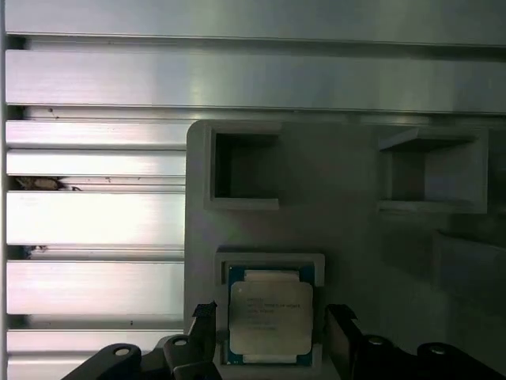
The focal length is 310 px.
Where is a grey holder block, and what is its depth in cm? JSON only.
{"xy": [432, 166], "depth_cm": 16.8}
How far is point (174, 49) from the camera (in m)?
0.178
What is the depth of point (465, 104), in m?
0.183
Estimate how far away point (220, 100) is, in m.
0.179
